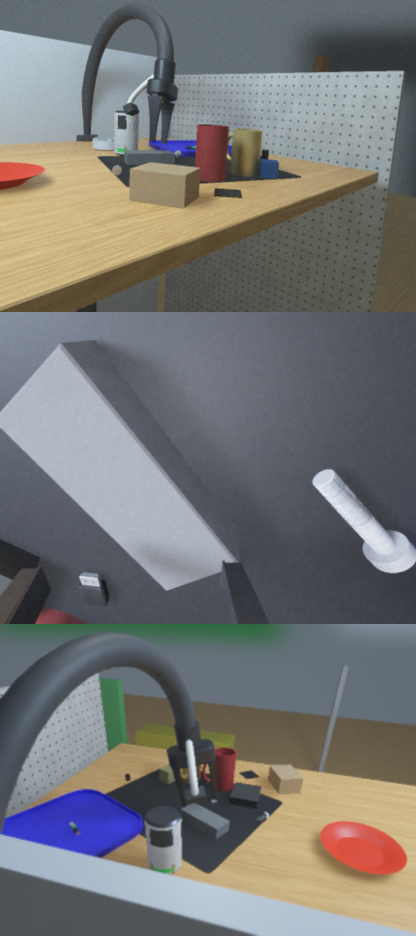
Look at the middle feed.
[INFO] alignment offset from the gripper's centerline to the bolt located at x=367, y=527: right: 10.4 cm, then up: 0.6 cm
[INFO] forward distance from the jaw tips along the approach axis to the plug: 5.3 cm
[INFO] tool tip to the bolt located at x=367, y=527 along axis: 2.0 cm
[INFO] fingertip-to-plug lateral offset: left: 4.2 cm
